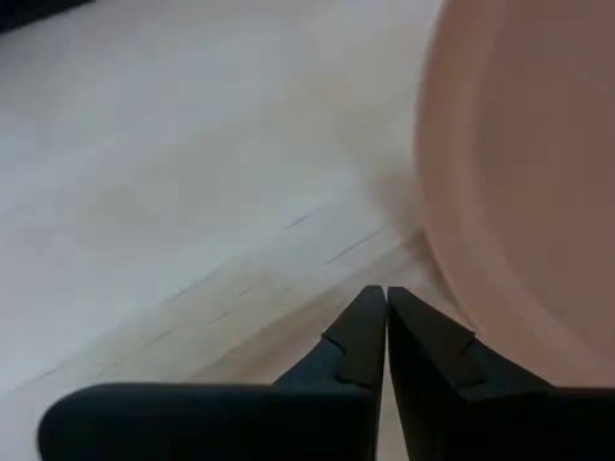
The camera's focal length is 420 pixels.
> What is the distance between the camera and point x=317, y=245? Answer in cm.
The range from the camera to point x=317, y=245 is 13.3 centimetres.
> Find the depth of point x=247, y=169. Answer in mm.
Point x=247, y=169 sits 134 millimetres from the camera.
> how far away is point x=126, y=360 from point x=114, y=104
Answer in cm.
The real-world distance between point x=114, y=104 and point x=126, y=360 is approximately 7.6 centimetres.
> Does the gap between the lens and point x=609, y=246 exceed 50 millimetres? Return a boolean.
True
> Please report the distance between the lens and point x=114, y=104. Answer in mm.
Point x=114, y=104 appears at a camera distance of 132 millimetres.
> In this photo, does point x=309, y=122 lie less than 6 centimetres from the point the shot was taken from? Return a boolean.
False
